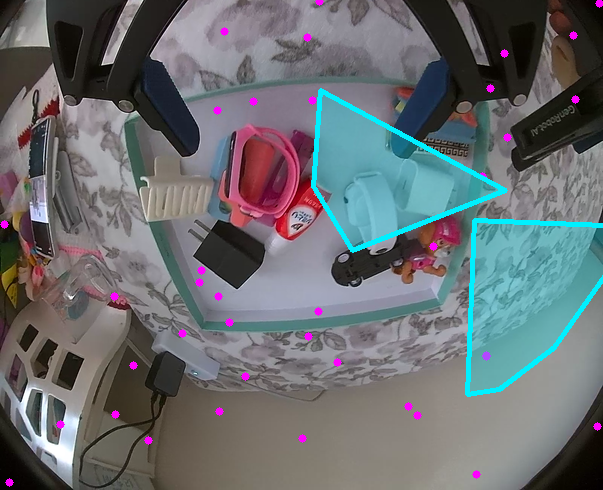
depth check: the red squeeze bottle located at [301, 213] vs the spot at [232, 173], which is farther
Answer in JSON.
{"estimate": "red squeeze bottle located at [301, 213]"}
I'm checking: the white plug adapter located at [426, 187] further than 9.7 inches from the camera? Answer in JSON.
{"estimate": false}
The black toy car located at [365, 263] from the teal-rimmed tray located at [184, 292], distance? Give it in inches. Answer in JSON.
{"estimate_in": 7.2}
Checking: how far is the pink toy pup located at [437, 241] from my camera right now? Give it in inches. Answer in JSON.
{"estimate_in": 7.2}
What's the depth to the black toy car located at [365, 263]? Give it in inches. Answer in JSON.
{"estimate_in": 7.8}
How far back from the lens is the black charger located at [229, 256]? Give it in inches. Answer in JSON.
{"estimate_in": 7.3}
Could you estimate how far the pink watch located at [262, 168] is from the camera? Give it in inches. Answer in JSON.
{"estimate_in": 6.3}
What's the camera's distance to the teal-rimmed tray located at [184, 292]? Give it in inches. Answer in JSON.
{"estimate_in": 8.5}
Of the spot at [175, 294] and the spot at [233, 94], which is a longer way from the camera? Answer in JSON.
{"estimate": "spot at [175, 294]"}
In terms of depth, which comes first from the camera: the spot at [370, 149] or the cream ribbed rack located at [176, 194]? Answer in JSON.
{"estimate": "cream ribbed rack located at [176, 194]"}
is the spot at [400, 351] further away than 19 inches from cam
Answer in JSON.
{"estimate": false}
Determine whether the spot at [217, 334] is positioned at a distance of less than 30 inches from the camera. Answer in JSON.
{"estimate": true}
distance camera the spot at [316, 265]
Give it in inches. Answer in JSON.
{"estimate_in": 8.9}
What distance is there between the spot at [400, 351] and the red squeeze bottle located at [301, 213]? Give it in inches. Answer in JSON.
{"estimate_in": 12.8}
